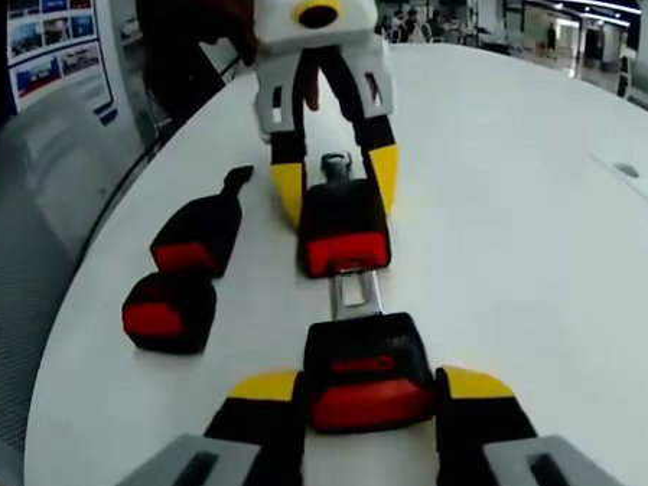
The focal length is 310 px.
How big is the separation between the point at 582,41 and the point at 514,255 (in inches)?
245.27

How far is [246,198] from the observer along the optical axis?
0.265 meters

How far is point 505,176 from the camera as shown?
23.3 cm

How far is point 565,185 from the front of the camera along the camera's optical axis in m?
0.212

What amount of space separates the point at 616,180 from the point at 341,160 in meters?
0.297

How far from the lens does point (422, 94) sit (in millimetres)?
456

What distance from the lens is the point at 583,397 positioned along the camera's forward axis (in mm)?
90

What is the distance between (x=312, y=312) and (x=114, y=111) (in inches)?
92.32

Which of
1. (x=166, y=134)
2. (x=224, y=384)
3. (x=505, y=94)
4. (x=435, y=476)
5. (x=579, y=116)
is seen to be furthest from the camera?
(x=166, y=134)

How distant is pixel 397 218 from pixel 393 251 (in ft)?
0.113

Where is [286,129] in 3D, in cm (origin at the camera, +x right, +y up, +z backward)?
(-2.6, 7.6, -19.5)

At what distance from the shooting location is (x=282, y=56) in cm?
18.0

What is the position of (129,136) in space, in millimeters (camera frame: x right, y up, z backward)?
(-1474, 771, -1838)

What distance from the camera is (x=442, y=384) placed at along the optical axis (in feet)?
0.295

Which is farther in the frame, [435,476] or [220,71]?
[220,71]

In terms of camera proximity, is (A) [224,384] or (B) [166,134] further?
(B) [166,134]

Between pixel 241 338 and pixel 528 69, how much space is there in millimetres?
1030

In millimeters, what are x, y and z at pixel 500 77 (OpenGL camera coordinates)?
(411, 404, -565)

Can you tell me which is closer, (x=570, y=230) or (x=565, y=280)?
(x=565, y=280)

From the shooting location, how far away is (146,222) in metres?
0.267

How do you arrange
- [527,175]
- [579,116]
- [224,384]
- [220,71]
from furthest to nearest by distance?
[220,71] → [579,116] → [527,175] → [224,384]

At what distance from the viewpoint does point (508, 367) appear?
0.116 m

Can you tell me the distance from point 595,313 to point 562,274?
0.035 metres
